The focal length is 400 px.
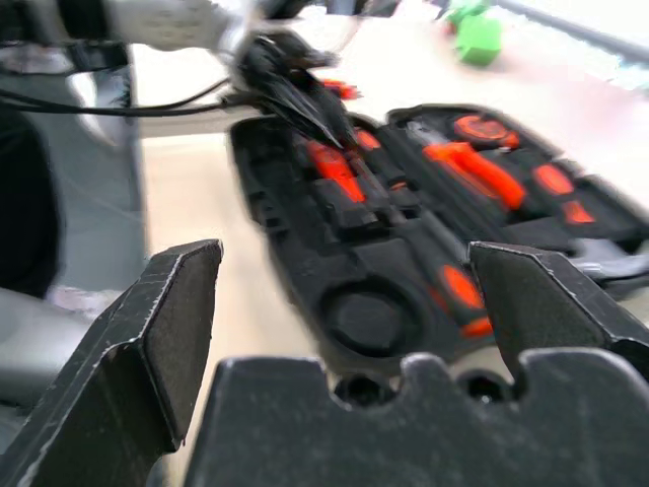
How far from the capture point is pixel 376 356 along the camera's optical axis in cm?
20.3

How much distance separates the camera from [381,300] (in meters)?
0.233

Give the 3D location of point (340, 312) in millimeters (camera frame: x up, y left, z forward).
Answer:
(-40, -11, 223)

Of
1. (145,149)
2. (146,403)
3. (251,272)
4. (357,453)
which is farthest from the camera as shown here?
(145,149)

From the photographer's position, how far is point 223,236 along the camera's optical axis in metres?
0.272

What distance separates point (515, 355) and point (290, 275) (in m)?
0.153

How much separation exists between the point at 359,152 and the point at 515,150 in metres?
0.152

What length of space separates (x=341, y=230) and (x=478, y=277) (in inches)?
6.69

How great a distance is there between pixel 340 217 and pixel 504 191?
0.138 metres

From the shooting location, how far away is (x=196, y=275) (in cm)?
8.2

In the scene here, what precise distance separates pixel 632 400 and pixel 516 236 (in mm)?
260

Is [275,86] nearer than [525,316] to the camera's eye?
No

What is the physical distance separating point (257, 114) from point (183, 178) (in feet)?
0.391

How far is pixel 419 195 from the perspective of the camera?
30.3cm

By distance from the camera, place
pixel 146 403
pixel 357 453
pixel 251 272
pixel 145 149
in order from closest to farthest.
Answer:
1. pixel 357 453
2. pixel 146 403
3. pixel 251 272
4. pixel 145 149

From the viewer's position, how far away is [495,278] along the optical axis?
9.0 cm

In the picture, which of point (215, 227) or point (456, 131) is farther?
point (456, 131)

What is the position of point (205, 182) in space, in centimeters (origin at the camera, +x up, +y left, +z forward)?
(4.6, 8.9, 31.0)

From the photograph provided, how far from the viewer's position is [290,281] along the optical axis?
8.68 inches

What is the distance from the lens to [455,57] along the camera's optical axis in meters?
0.637

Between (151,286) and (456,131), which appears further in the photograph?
(456,131)

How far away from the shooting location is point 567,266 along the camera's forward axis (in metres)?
0.072

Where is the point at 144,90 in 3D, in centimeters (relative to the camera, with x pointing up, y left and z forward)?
(14.9, 17.4, 39.3)
